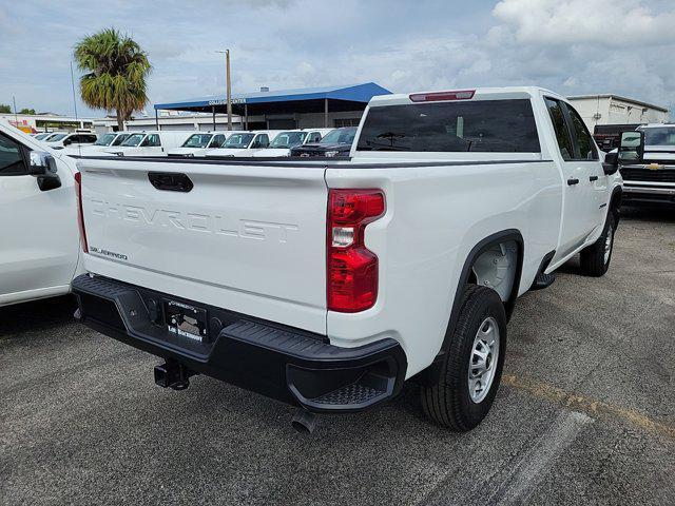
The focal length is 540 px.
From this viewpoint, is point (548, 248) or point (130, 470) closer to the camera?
point (130, 470)

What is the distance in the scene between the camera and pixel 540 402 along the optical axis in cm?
334

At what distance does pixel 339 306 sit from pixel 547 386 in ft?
7.02

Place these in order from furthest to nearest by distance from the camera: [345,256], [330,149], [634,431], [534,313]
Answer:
[330,149] → [534,313] → [634,431] → [345,256]

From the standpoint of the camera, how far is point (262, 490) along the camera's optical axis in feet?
8.35

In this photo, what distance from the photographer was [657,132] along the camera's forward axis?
11.1 meters

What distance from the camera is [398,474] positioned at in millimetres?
2650

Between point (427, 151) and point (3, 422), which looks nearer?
point (3, 422)

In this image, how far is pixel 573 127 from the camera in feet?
15.8

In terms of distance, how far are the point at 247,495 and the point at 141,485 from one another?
528 mm

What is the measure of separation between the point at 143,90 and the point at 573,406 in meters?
35.2

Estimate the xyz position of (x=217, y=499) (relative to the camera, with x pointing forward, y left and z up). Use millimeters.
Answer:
(2494, 556, -1144)

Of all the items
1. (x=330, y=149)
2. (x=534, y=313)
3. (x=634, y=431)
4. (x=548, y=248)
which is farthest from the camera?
(x=330, y=149)

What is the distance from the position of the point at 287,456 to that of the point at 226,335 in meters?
0.92

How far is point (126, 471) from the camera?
269 cm

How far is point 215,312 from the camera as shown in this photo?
248cm

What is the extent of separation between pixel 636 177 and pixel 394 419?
939 centimetres

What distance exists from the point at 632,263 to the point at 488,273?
4.72m

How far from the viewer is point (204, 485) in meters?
2.59

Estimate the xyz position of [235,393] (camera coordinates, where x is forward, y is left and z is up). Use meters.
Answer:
(3.46, 0.66, -0.91)

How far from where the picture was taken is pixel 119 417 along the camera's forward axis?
3.19 m

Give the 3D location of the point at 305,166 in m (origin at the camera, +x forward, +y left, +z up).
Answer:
(2.24, 0.13, 0.36)

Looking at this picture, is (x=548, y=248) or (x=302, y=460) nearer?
(x=302, y=460)
